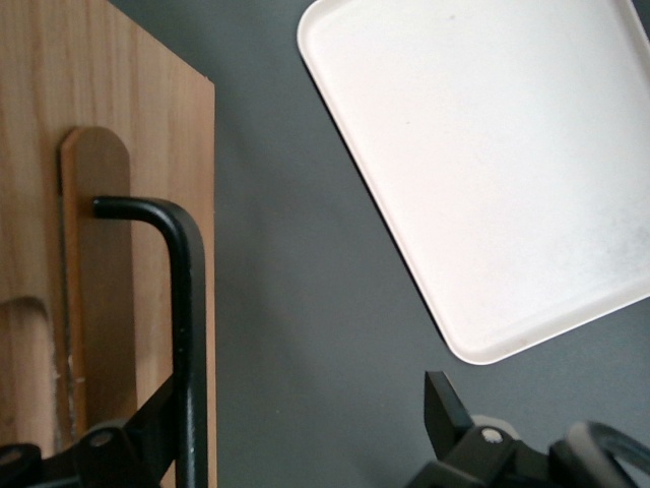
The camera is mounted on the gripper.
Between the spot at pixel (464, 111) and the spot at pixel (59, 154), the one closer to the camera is the spot at pixel (59, 154).
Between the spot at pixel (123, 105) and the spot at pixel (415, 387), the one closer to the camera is the spot at pixel (123, 105).
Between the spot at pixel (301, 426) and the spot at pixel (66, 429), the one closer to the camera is the spot at pixel (66, 429).
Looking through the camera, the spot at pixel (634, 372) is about 15.1 in away.
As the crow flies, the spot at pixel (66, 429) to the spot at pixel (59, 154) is 3.6 in.
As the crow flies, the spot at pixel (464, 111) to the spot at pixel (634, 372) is 12.1 in.
